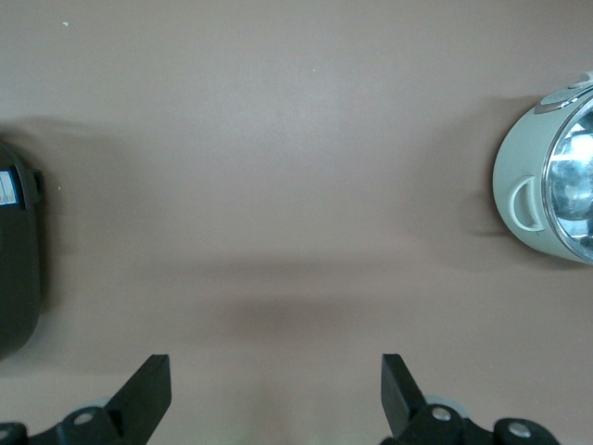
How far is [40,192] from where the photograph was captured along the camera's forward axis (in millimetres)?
550

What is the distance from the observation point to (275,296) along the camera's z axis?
590 millimetres

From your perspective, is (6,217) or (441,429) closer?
(441,429)

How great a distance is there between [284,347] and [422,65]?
1.635 ft

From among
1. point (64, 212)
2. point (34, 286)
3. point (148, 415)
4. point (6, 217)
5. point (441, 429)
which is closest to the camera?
point (441, 429)

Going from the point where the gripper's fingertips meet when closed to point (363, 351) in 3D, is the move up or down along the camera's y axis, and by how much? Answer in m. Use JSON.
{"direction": "down", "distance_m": 0.149}

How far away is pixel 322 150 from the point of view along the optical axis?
558mm

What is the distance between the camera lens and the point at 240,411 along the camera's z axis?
617 millimetres

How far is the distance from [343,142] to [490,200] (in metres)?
0.26

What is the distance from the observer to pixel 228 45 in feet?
1.76

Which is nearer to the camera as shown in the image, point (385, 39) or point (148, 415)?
point (148, 415)

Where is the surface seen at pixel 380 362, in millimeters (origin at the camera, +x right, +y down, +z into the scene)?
(138, 230, 608)

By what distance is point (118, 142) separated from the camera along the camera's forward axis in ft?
1.81

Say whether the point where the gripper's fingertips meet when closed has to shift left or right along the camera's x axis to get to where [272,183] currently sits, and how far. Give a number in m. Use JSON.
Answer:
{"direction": "left", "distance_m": 0.031}

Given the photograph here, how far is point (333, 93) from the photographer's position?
54.6 centimetres

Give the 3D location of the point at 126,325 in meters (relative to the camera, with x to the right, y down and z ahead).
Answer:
(-0.288, 0.165, 0.594)

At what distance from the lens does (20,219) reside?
0.50 metres

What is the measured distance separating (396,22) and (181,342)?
1.999 ft

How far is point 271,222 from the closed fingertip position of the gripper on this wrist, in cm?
41.5

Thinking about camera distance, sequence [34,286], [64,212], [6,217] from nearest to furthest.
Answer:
[6,217] → [34,286] → [64,212]

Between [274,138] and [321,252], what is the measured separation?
0.19 m

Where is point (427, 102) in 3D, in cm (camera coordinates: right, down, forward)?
(19.7, -19.1, 55.0)

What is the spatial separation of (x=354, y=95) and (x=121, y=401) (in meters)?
0.52

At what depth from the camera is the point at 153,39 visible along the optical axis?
53.2 cm

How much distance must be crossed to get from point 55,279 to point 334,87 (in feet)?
1.78

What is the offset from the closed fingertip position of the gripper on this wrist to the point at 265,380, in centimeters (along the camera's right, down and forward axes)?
(-4.8, 20.0, 44.6)

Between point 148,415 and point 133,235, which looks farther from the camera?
point 133,235
